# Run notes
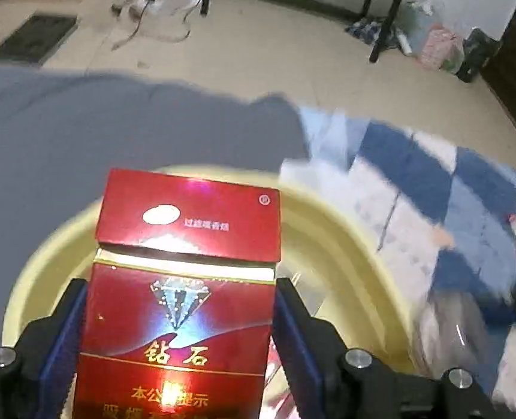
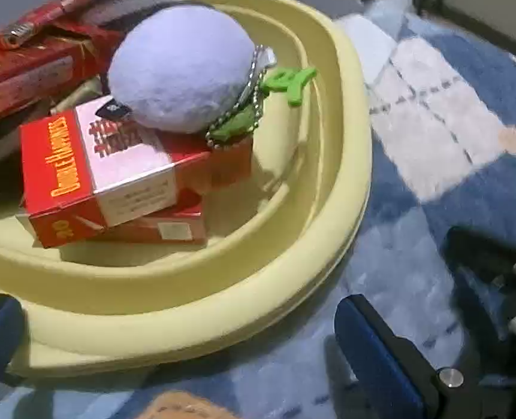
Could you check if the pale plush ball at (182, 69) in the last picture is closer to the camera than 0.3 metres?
yes

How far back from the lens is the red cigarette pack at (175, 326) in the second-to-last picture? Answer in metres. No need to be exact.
0.10

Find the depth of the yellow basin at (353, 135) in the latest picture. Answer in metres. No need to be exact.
0.15

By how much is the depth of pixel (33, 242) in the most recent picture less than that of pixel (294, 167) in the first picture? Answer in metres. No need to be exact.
0.17

